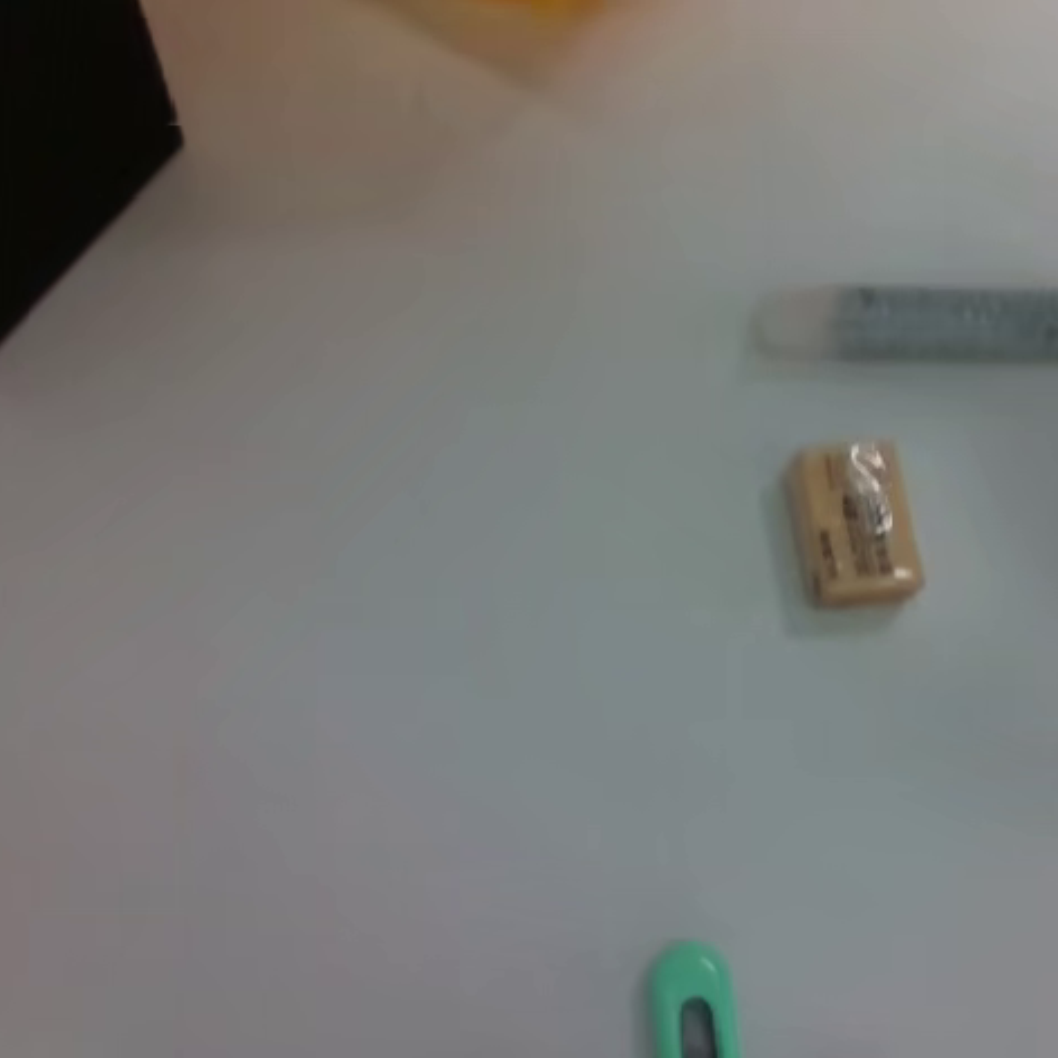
The tan eraser at (843, 487) less wide than 5.8 cm? Return a boolean.
Answer: True
So how long's the tan eraser at (843, 487)?
Answer: Around 3.5 cm
Let me know the depth of the tan eraser at (843, 487).
Answer: Around 28.8 cm
